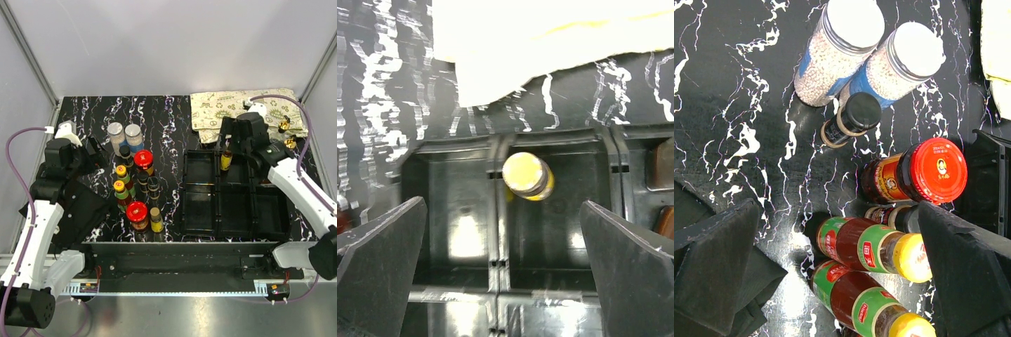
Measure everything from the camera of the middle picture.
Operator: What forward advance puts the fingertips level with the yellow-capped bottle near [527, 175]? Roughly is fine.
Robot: Approximately 5 cm.
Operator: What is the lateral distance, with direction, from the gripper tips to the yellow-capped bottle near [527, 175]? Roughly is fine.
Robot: 2 cm right.
